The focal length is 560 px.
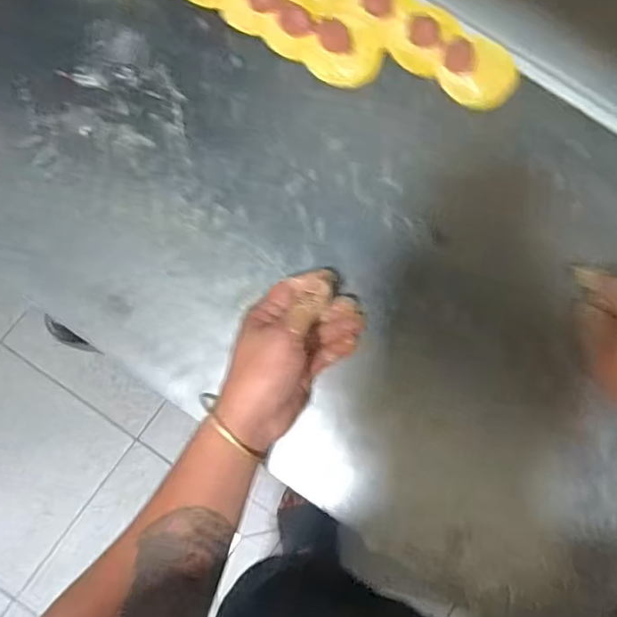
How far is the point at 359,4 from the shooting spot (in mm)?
602

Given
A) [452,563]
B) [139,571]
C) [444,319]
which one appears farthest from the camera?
[444,319]

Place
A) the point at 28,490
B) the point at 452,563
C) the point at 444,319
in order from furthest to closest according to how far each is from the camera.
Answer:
the point at 28,490
the point at 444,319
the point at 452,563

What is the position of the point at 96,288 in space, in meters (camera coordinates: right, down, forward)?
(-0.195, -0.018, 0.550)

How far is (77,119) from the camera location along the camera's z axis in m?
0.59

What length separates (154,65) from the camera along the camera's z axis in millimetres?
601

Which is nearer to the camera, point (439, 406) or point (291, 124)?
point (439, 406)

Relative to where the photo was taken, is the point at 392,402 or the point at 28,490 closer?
the point at 392,402

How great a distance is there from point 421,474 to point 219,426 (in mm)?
192

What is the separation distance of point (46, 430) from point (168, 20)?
100.5 cm

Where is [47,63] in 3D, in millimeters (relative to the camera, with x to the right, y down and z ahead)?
(-264, -251, 608)

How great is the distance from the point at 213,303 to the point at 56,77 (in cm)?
29.5

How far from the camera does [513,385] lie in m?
0.51

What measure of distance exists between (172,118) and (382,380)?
0.34m

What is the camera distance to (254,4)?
613 millimetres

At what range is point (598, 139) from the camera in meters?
0.56

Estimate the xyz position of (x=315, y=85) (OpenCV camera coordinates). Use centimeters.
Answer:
(0.9, -23.2, 59.0)

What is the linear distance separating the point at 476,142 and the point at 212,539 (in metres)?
0.45

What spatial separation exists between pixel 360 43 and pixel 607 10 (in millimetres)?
400

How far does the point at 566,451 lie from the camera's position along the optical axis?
1.632 ft

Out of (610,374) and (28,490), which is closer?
(610,374)

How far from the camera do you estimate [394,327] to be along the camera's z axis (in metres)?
0.53

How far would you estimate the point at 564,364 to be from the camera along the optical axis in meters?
0.51
